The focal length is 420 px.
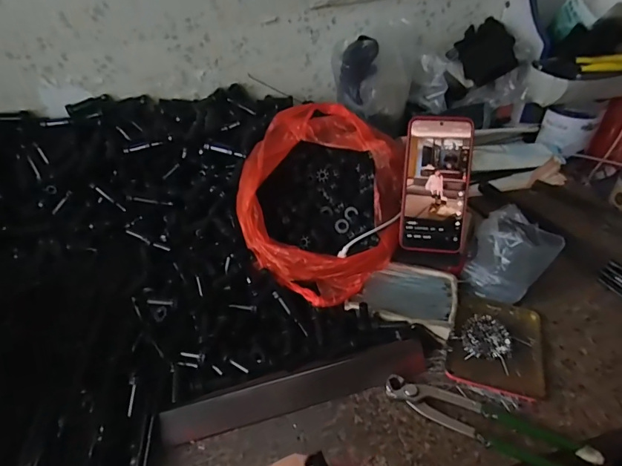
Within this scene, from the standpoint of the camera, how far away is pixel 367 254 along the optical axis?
507 millimetres

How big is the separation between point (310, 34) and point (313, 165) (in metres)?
0.275

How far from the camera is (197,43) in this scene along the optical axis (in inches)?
27.51

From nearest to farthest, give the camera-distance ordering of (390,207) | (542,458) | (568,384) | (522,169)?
1. (542,458)
2. (568,384)
3. (390,207)
4. (522,169)

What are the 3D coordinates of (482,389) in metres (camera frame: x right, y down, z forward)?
(0.184, 0.168, 0.446)

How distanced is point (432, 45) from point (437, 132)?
1.288 feet

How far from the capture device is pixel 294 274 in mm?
503

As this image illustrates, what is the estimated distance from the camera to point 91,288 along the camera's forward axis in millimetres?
500

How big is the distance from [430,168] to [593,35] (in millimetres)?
509

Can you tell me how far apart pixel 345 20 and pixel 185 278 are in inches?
20.99

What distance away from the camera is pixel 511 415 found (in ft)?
1.396

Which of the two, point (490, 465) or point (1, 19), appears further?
point (1, 19)

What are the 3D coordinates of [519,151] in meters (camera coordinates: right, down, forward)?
(0.374, -0.145, 0.744)

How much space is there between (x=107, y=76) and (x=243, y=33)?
0.235 meters

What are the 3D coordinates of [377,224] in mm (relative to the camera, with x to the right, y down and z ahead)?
(84, -11, 526)

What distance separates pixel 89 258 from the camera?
1.778 ft

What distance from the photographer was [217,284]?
0.503m

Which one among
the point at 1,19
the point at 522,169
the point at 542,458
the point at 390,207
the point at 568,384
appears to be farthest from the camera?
the point at 522,169

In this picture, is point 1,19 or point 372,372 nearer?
point 372,372

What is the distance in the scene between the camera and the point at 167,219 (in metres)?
0.595

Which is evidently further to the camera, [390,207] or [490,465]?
[390,207]

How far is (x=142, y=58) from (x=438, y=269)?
1.890ft

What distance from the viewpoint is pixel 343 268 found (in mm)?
496
